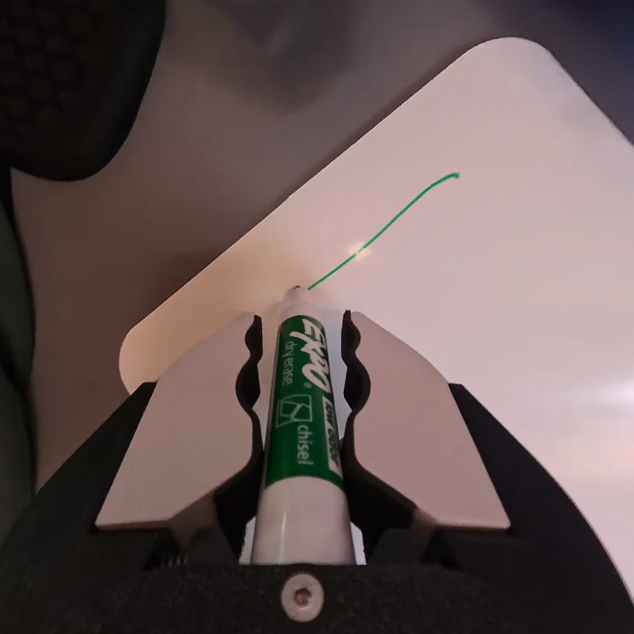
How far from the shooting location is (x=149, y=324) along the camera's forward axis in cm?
18.2

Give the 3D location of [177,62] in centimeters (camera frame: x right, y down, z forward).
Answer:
(-7.0, -12.5, 19.0)

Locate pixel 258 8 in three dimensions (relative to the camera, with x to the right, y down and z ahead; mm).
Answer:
(-27, -142, 180)

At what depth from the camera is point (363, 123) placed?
6.45 inches

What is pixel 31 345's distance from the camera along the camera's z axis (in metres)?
0.20

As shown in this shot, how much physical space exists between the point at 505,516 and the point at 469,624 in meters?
0.02

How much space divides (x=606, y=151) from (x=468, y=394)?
114 millimetres

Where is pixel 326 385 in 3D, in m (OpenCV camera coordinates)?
(0.003, 0.019, 0.097)

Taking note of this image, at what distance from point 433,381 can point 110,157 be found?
19.9 centimetres

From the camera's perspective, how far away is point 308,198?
0.546 feet

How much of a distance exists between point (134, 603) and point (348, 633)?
0.03 m

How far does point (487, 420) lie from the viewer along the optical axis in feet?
0.27

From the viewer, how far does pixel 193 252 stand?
18.0 cm

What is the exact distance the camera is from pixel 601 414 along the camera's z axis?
0.437ft

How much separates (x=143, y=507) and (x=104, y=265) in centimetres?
16.7

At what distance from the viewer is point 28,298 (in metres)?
0.20

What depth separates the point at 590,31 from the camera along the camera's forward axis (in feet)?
0.48
